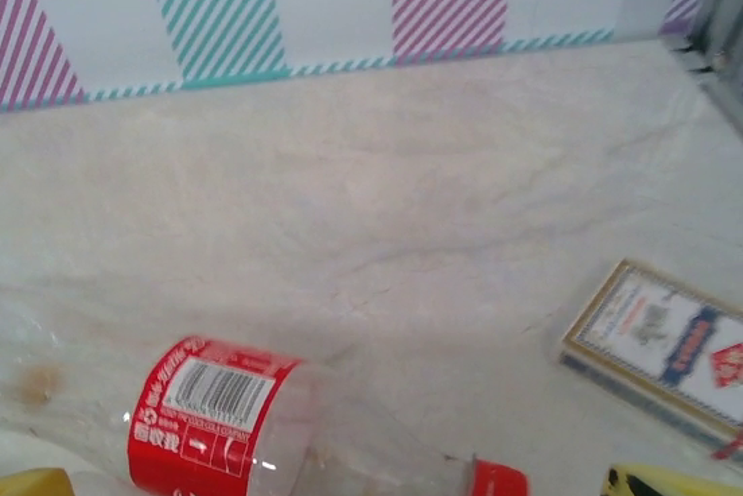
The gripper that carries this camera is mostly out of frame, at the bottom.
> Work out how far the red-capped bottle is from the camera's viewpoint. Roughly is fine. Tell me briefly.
The red-capped bottle is at a depth of 168 mm.
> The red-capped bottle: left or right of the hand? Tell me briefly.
The red-capped bottle is positioned to the gripper's left.
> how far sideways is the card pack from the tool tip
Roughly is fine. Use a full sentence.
The off-center distance of the card pack from the gripper centerline is 140 mm right.
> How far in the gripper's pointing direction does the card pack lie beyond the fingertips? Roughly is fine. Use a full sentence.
The gripper's remaining advance to be level with the card pack is 118 mm.
